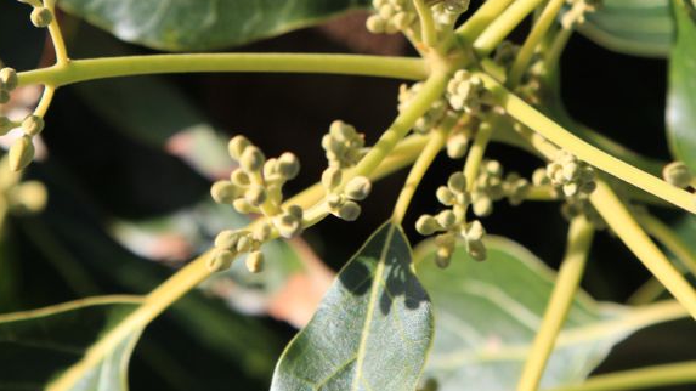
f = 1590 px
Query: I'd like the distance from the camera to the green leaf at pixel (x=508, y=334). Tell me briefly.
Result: About 0.327 m from the camera.
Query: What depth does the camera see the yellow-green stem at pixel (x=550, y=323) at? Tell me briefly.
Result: 0.260 m.
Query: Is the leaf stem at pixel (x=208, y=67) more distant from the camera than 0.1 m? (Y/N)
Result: Y.
